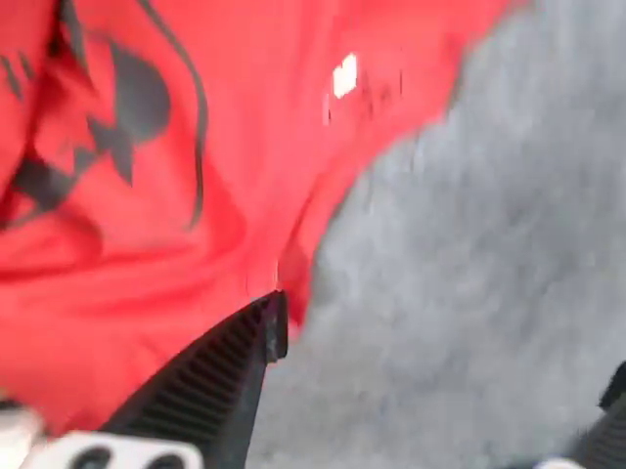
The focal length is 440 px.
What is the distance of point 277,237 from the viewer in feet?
0.727

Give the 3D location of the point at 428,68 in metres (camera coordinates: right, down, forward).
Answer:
(0.053, -0.071, 0.196)

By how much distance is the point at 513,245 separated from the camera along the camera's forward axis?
230 millimetres

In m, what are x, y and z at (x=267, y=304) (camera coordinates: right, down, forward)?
(-0.012, 0.021, 0.127)

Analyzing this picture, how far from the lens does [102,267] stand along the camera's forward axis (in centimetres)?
22.2

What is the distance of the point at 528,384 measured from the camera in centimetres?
26.4

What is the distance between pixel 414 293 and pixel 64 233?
0.180 m

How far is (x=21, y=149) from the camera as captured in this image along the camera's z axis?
20.1cm

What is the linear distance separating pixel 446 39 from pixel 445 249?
0.326 feet

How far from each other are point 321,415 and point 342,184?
141mm

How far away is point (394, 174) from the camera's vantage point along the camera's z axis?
0.696 feet

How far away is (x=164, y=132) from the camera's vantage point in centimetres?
20.2

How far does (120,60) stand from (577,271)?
0.811 feet

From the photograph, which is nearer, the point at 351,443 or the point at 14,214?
the point at 14,214

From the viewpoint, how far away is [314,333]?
0.242 meters

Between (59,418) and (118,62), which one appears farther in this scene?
(59,418)

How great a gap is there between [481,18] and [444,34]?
0.017 meters

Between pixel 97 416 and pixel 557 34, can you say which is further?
pixel 97 416

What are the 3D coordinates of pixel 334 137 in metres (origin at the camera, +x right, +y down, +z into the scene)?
(0.012, -0.043, 0.205)

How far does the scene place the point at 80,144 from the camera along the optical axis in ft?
0.667

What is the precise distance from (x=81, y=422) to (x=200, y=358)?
0.203 metres
